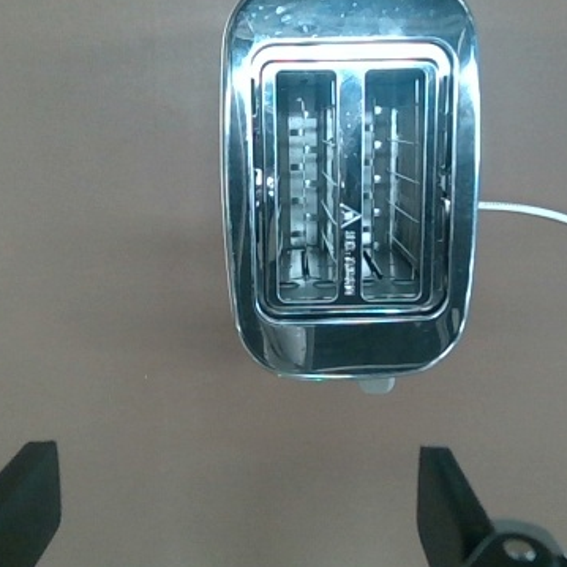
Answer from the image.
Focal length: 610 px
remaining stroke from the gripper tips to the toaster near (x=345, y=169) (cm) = 21.7
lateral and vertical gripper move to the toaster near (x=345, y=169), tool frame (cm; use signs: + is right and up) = (4.9, 7.6)
